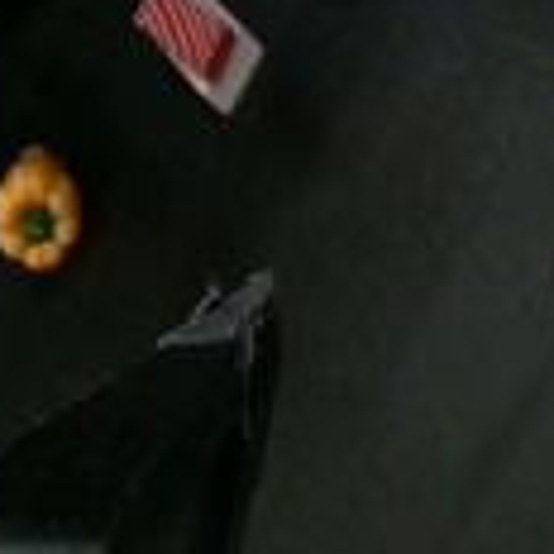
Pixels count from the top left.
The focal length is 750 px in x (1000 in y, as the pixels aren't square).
Query: Please report the distance between the lens and the red box at [198, 40].
Result: ~42.4 centimeters
Query: distance from camera to the point at [470, 284]?
Result: ~31.2 centimeters
Query: Length of the straight line joining the red box at [198, 40] and the point at [494, 136]?
Result: ~18.0 centimeters
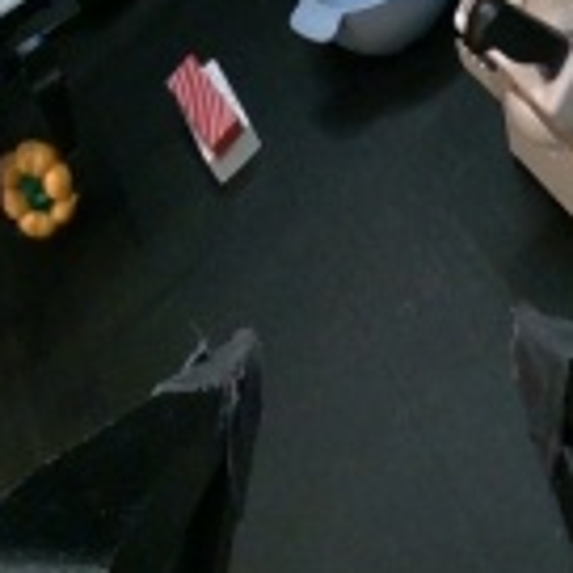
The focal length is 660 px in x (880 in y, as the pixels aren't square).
Query: Please report the distance between the lens and the point at [356, 440].
Result: ~36.1 centimeters
Query: distance from camera to the table at [364, 368]?
Result: ~37.6 centimeters
Query: Length of the straight line joining the point at [233, 61] and the table at [364, 368]?
Result: ~25.6 centimeters
